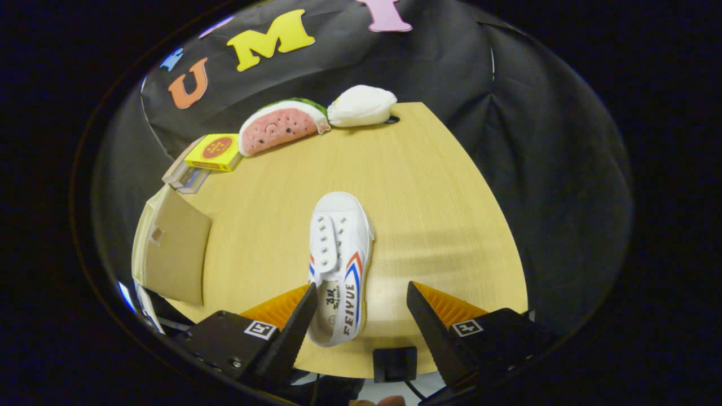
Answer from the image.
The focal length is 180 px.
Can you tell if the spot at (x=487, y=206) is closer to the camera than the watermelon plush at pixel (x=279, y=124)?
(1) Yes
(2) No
(1)

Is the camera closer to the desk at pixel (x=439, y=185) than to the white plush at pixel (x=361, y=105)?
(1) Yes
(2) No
(1)

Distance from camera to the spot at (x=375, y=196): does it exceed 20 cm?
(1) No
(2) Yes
(2)

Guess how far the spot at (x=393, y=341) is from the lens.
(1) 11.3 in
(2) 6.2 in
(2)

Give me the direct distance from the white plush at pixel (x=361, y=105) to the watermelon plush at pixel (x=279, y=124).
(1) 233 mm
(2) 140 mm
(1)

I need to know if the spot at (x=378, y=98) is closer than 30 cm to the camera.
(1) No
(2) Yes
(1)

